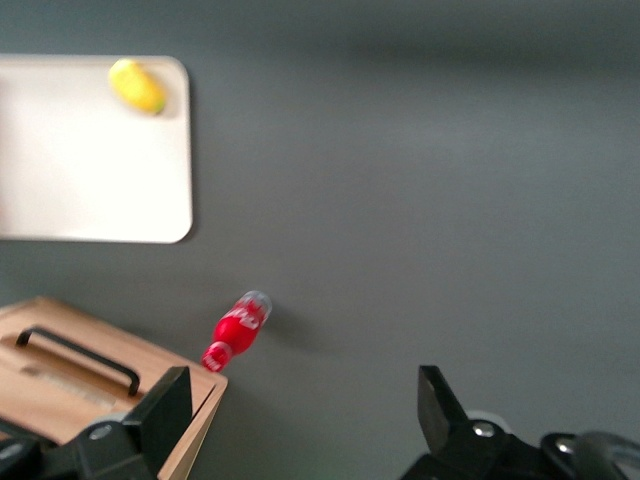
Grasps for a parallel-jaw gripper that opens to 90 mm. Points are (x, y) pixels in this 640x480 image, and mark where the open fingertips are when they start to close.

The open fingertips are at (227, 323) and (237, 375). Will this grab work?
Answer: Yes

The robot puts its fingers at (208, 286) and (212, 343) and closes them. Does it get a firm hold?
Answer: No

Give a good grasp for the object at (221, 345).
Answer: [[208, 333], [243, 356]]

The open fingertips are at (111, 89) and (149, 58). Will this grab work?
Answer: Yes

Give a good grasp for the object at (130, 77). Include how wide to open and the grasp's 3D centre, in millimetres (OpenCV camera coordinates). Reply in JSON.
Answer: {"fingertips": [[127, 106], [159, 72]], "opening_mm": 69, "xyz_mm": [-262, -218, 553]}

